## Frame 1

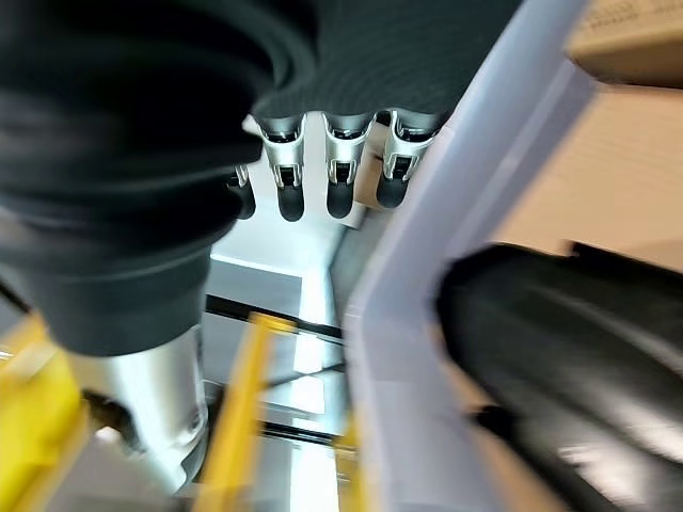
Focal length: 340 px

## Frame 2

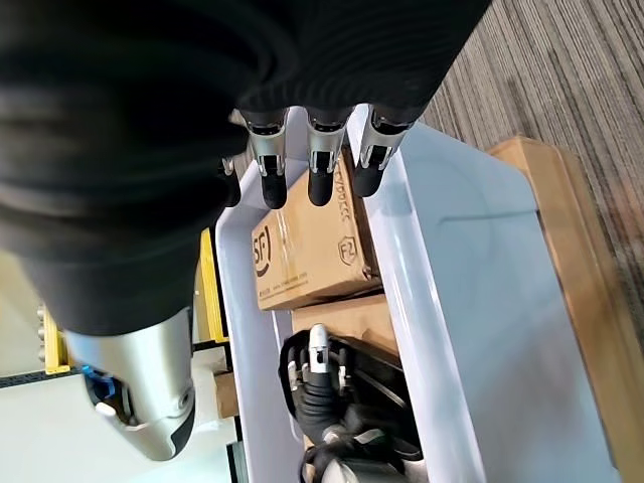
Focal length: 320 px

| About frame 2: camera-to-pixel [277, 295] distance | 42.9 centimetres |
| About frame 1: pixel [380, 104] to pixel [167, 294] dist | 6.5 centimetres |
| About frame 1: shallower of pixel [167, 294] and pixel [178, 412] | Pixel [167, 294] |
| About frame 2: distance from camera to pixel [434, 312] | 19.6 centimetres |
